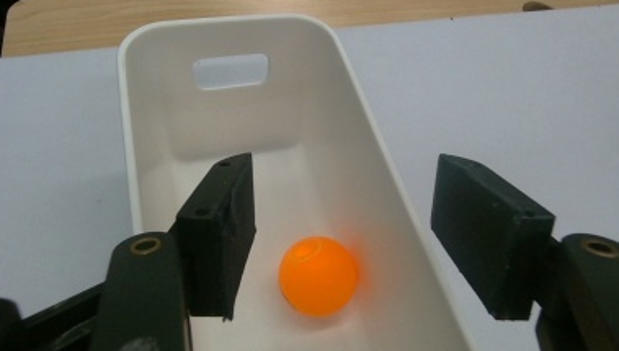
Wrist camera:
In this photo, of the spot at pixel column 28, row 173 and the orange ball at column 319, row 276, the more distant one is the spot at pixel column 28, row 173.
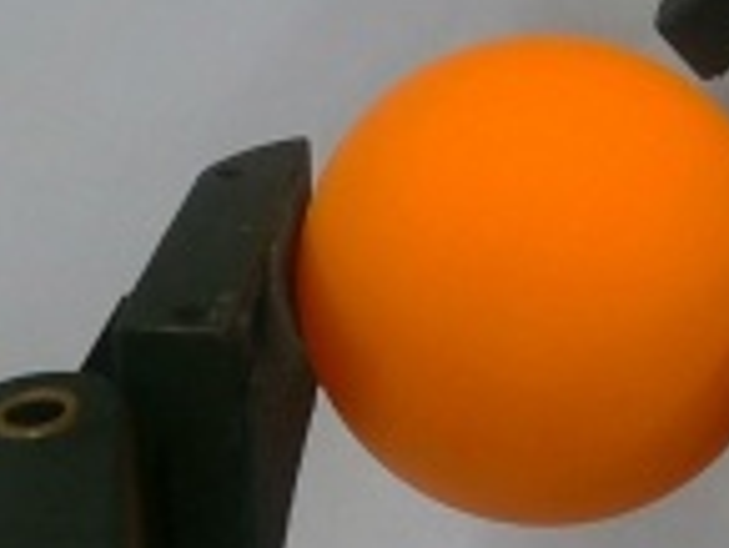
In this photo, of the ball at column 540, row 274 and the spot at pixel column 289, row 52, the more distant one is the spot at pixel column 289, row 52.
